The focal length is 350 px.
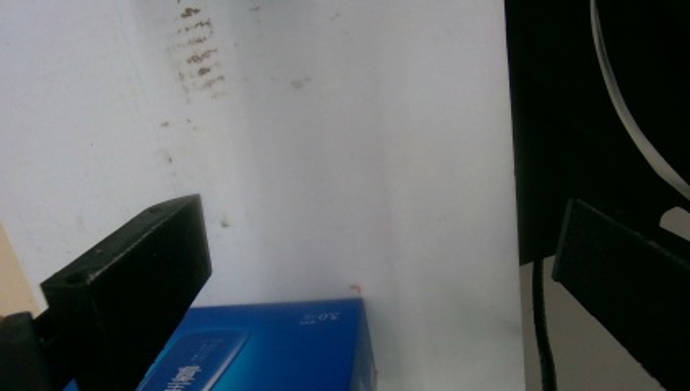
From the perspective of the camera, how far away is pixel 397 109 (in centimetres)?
28.0

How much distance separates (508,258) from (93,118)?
38.8cm

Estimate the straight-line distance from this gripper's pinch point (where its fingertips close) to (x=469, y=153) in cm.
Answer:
19.5

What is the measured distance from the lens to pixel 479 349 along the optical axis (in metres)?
0.33

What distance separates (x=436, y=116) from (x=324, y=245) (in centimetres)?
14.6

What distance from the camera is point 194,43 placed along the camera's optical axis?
28.7 cm

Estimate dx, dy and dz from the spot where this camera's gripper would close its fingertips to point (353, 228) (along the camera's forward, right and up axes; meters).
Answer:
(0.199, -0.001, -0.023)

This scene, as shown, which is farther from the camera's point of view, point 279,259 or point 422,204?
point 279,259

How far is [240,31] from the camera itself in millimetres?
280

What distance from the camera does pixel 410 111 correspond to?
27.9 cm

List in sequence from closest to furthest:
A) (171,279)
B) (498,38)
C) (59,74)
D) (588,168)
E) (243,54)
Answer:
1. (171,279)
2. (498,38)
3. (243,54)
4. (59,74)
5. (588,168)

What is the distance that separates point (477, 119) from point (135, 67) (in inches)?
11.33

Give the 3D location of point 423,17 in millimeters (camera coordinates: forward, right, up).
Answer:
(260, 60, 132)

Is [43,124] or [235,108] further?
[43,124]

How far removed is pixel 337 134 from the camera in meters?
0.29

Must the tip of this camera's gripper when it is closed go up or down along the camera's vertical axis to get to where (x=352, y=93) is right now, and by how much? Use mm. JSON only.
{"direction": "up", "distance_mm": 87}

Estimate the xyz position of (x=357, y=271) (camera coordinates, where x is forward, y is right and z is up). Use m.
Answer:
(0.322, 0.013, -0.069)

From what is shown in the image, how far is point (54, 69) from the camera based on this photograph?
0.31 metres

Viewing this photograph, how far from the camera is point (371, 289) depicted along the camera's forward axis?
325 mm

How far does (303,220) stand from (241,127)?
96mm

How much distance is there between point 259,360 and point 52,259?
26.8 centimetres

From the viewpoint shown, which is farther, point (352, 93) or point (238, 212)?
point (238, 212)

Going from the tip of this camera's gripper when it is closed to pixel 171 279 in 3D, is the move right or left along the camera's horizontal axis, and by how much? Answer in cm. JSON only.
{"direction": "left", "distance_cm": 4.9}

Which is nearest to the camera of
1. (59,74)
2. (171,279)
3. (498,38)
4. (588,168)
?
(171,279)

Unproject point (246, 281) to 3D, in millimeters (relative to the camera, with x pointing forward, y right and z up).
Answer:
(340, -94, -83)

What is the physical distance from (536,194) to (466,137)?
0.482 feet

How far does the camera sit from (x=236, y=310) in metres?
0.34
